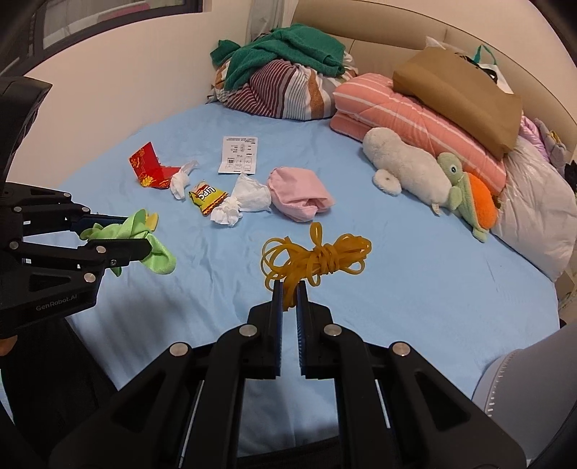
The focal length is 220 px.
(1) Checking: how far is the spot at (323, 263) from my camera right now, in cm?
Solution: 12.6 cm
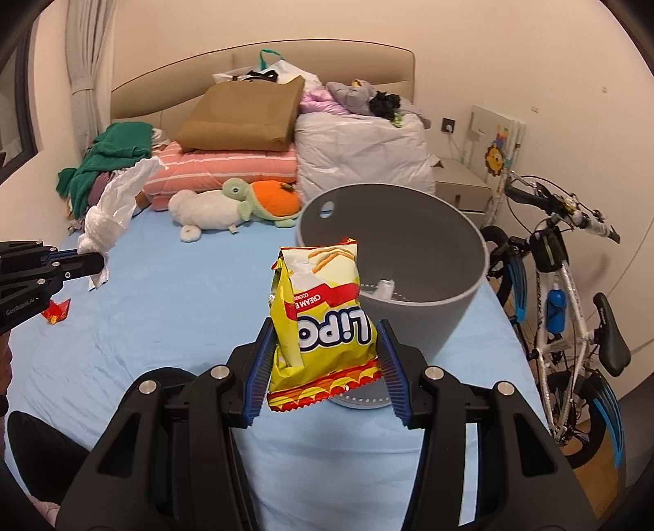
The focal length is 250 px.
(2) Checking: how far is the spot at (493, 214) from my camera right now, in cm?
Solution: 119.6 cm
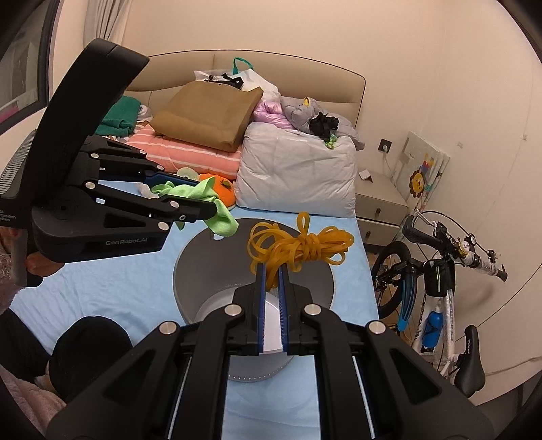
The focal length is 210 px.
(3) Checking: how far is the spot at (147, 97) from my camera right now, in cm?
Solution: 103.9 cm
